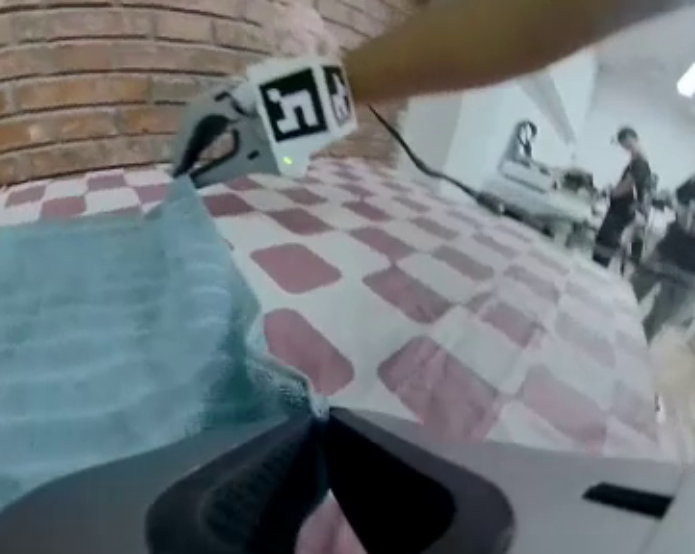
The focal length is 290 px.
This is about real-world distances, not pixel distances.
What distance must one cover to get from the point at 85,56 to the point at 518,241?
858 millimetres

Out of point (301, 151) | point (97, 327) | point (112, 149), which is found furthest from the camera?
point (112, 149)

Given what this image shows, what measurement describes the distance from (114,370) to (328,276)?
19.9 cm

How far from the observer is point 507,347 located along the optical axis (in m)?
0.25

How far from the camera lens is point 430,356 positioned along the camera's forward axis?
0.22 m

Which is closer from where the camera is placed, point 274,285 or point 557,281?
point 274,285

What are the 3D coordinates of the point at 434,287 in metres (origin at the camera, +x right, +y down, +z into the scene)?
(0.094, 0.012, 0.314)

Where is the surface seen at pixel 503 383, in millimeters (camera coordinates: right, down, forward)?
(124, 85, 214)

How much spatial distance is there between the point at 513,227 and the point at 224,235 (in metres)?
0.59

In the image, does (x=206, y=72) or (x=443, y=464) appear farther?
(x=206, y=72)

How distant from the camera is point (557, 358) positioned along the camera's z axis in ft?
0.83

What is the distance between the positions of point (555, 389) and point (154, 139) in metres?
0.71

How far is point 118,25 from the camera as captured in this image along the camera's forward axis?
11.91 inches

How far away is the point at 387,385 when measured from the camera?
19.1 centimetres

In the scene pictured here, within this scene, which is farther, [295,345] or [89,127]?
[89,127]

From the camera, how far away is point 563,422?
19.0cm

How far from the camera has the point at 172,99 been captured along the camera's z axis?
0.45m

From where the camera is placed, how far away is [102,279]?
0.19 meters

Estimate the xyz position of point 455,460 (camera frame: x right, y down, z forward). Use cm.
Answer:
(3.0, 4.9, 7.0)

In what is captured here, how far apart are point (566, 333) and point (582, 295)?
0.16 metres

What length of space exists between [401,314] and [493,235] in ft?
1.19

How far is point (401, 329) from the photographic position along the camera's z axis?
0.794 ft

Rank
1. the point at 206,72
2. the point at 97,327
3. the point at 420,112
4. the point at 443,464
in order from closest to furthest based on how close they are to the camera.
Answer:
the point at 443,464 → the point at 97,327 → the point at 206,72 → the point at 420,112
